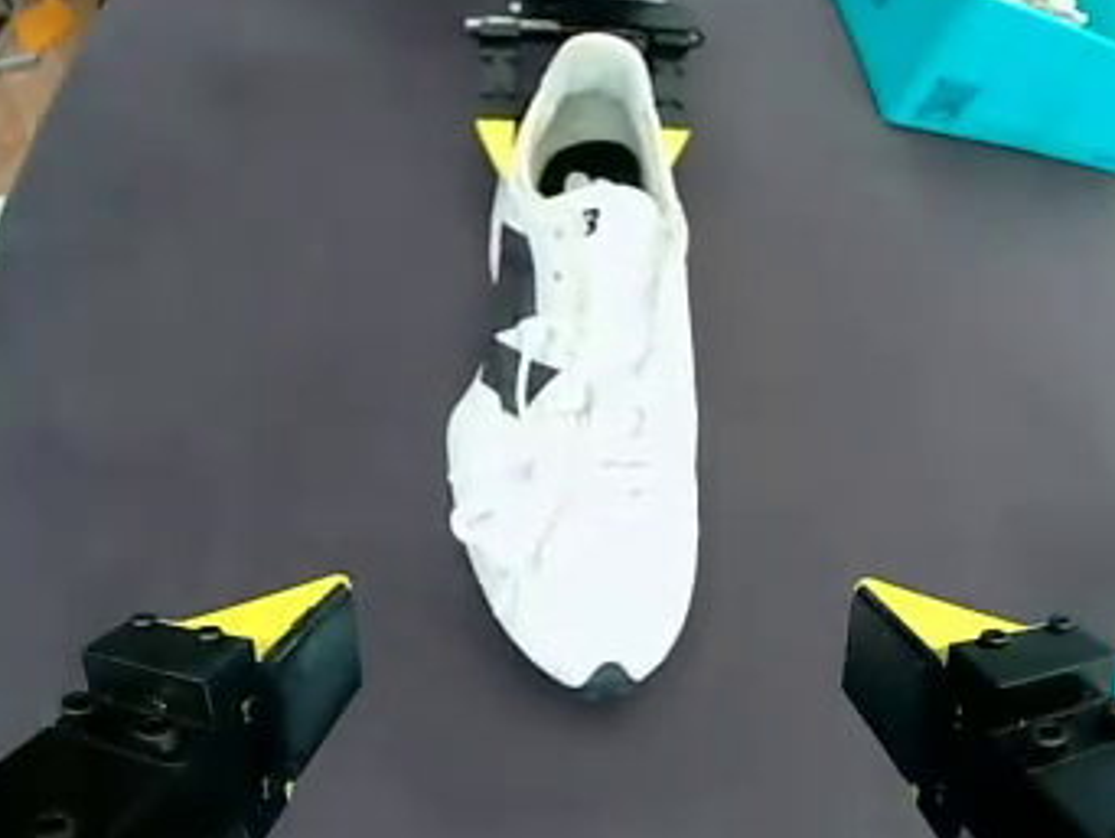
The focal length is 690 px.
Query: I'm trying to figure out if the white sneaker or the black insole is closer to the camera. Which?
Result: white sneaker
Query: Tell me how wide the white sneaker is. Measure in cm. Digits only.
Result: 9.0
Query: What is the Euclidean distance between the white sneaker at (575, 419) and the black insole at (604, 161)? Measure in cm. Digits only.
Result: 15.5
